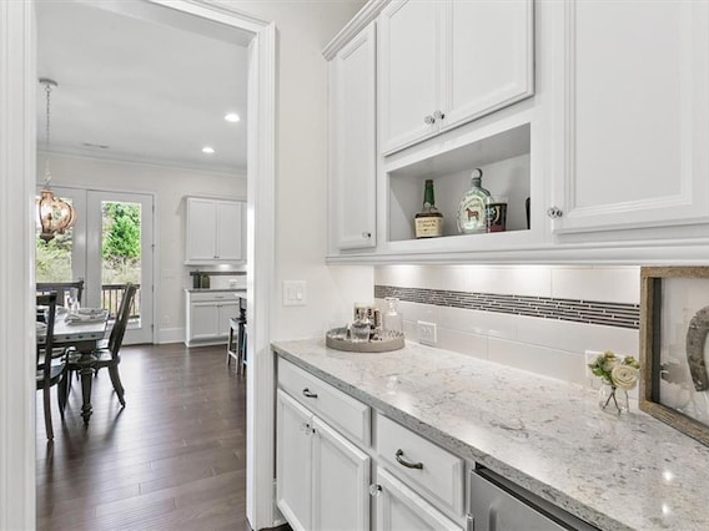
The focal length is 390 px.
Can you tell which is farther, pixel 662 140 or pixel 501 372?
pixel 501 372

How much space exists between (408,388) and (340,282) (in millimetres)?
965

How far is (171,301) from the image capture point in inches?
239

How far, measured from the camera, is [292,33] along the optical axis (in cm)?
202

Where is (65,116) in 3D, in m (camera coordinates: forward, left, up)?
(4.21, 3.17, 1.64)

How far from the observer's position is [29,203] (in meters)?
1.42

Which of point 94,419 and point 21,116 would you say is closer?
point 21,116

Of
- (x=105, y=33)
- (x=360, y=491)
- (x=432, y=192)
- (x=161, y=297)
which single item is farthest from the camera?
(x=161, y=297)

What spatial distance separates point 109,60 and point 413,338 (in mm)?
3228

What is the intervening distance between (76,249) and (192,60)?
3.74 m

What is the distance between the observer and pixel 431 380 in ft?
4.45

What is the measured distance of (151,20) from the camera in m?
1.79

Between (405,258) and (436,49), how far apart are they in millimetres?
771

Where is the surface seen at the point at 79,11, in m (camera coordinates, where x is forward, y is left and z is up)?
(2.51, 1.80, 1.66)

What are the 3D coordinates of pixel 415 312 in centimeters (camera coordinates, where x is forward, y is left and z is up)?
(200, -31, -24)

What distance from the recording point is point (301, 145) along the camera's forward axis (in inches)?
80.2

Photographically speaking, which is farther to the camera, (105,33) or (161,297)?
(161,297)

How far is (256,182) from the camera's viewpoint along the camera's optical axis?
1.89 meters

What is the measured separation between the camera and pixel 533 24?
1088 millimetres

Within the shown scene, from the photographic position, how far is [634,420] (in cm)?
102

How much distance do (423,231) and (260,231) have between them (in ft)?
2.58

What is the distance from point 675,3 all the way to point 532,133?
0.37 metres

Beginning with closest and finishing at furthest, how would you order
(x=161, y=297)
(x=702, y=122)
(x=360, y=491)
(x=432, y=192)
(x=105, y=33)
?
(x=702, y=122) < (x=360, y=491) < (x=432, y=192) < (x=105, y=33) < (x=161, y=297)
